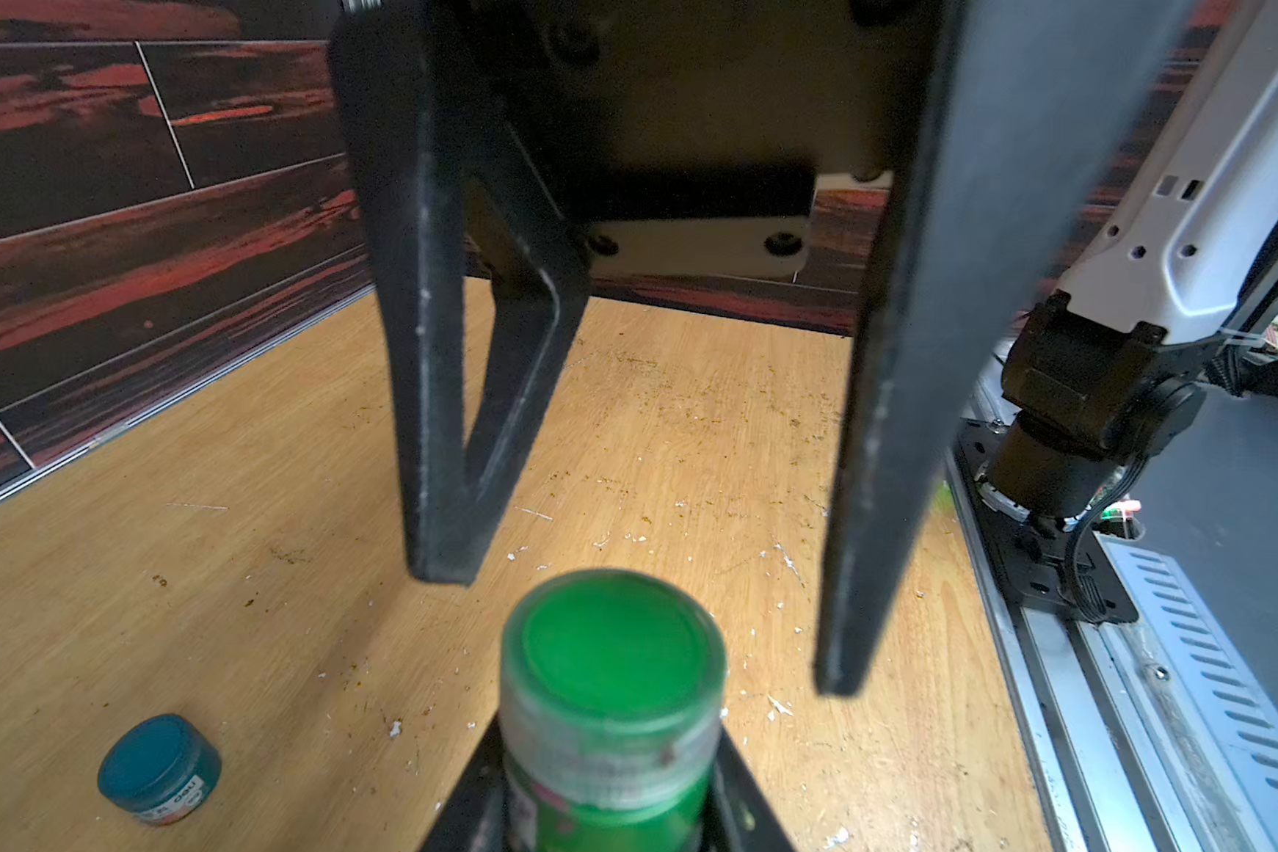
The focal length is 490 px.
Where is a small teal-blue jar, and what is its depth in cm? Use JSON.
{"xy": [160, 769], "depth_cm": 20.9}
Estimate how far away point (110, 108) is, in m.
0.405
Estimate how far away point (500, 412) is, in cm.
10.5
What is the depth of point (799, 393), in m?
0.508
